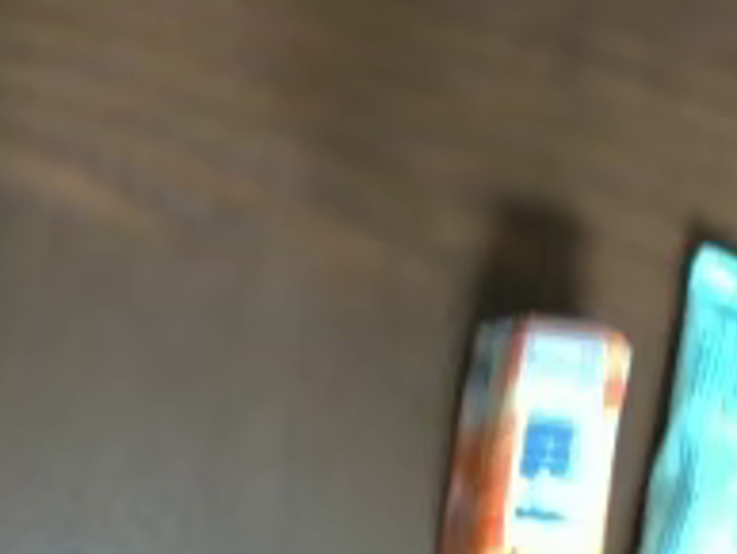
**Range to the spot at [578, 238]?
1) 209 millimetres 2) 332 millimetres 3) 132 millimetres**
2

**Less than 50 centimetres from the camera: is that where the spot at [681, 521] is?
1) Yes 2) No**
1

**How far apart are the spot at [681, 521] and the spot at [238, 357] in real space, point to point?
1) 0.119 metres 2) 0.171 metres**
1

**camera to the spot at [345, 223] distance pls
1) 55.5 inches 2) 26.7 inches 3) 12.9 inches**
3

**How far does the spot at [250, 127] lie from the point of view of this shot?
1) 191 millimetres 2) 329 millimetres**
2

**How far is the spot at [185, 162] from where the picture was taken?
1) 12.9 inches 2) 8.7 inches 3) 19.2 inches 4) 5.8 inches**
1

